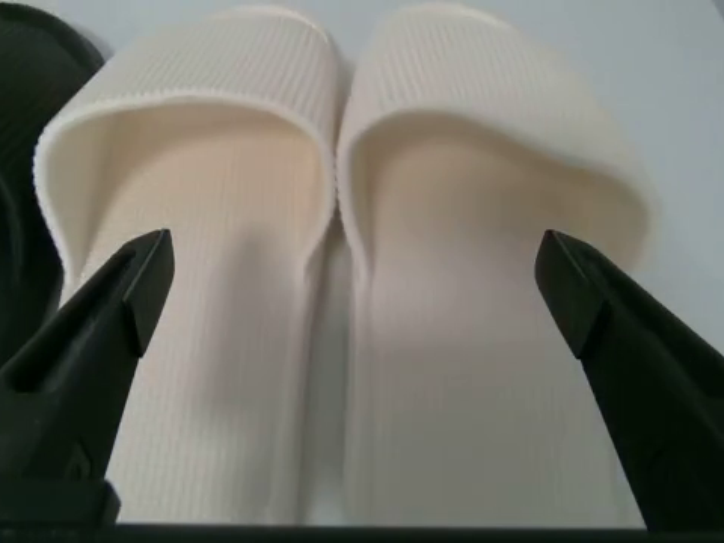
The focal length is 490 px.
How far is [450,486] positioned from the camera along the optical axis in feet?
0.540

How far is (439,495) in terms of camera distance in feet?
0.535

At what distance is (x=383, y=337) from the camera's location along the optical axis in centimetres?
18.7

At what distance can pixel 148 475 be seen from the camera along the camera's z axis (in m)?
0.145

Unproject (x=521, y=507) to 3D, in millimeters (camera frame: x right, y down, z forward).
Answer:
(51, 76, 161)

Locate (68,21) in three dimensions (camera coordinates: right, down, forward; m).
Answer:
(-0.146, -0.125, 0.234)

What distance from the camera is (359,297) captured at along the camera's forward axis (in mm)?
191

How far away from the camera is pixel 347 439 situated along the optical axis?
0.171 meters

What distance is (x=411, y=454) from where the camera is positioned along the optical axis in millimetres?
168

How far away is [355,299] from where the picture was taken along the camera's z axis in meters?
0.191
